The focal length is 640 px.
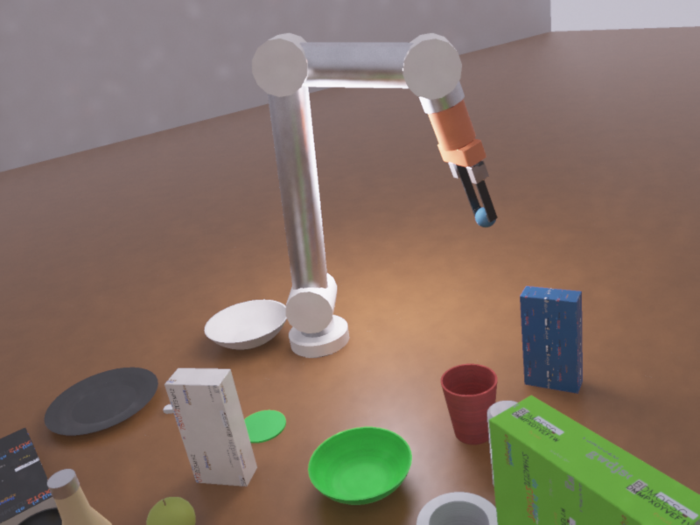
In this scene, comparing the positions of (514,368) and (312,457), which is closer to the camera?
(312,457)

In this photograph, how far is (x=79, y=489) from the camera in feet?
2.396

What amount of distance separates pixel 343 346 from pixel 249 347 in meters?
0.203

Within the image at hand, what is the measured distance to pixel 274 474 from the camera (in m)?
1.013

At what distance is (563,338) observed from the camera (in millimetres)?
1046

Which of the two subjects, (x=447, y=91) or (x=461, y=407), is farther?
(x=447, y=91)

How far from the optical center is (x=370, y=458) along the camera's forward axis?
3.296 ft

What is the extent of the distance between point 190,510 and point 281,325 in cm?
51.6

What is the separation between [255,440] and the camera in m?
1.092

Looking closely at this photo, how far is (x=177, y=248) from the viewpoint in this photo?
204.1 cm

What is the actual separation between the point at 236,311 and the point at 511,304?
0.622m

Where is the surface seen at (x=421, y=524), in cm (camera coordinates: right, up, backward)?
(9.1, -33.4, -81.6)

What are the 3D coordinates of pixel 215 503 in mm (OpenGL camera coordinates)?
(-205, -367, -975)

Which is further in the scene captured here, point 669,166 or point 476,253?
point 669,166

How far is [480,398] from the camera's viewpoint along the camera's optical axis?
95.6cm

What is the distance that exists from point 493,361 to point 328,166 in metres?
1.624

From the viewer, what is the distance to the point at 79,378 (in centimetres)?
138.6
